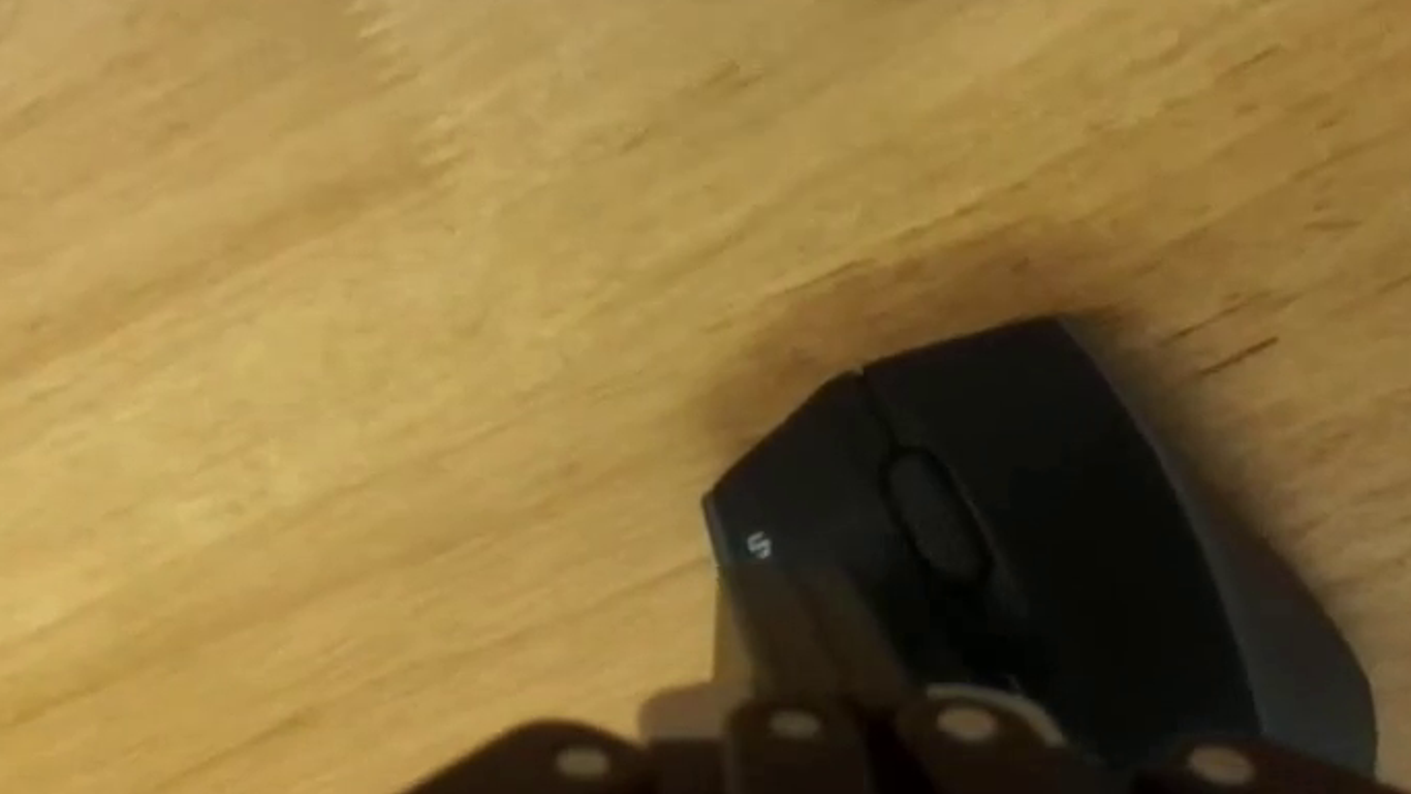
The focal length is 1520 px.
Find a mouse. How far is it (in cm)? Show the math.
Location: (971, 538)
Edge pixels: (708, 532), (1270, 547)
Size in the image = √((1270 − 708)² + (547 − 532)²) = 562 px
Actual size ≈ 7.3 cm
Depth = focal length × actual size ÷ size in the image = 1520 × 7.3 ÷ 562 = 19.7 cm
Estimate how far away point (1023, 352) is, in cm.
19.4
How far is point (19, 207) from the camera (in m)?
0.224
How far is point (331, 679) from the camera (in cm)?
23.9
